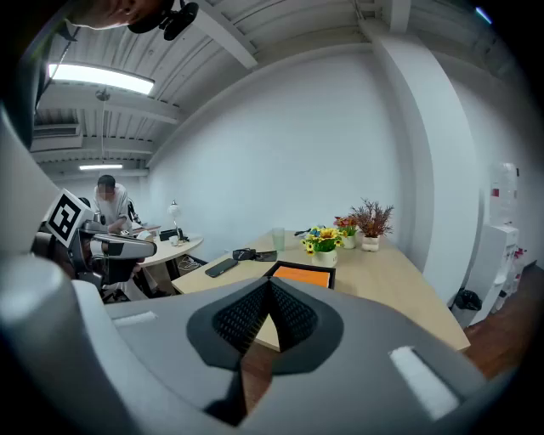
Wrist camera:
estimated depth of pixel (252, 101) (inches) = 48.8
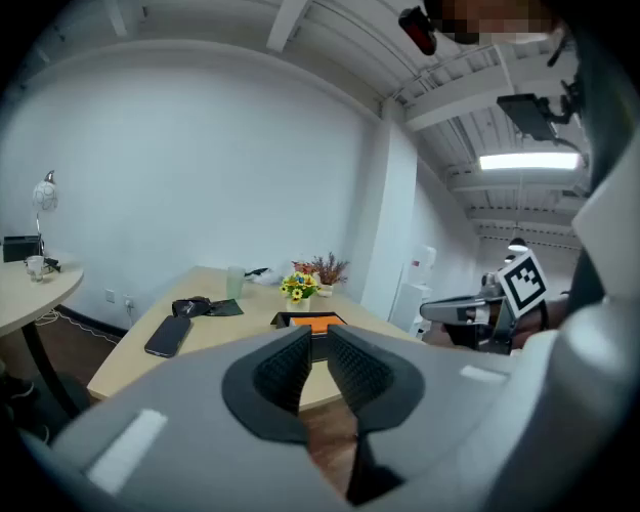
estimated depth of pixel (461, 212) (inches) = 114.7
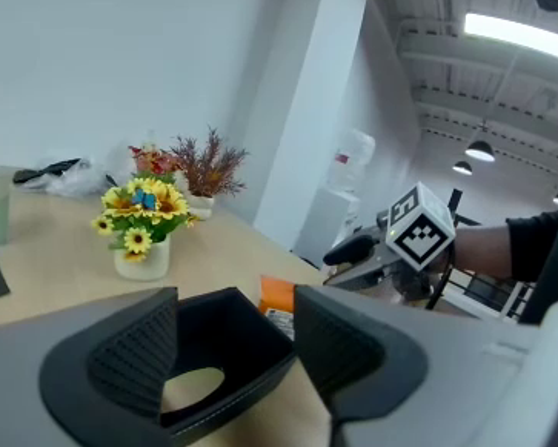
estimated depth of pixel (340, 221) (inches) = 69.4
